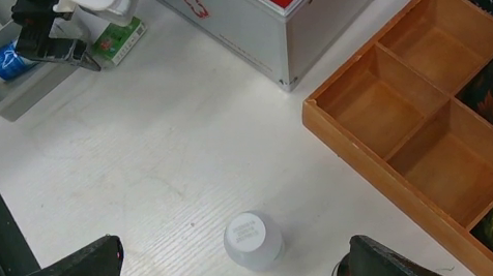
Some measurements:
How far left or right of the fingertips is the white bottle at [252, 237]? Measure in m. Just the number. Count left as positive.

-0.011

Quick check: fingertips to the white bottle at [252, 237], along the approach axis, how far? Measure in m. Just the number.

0.077

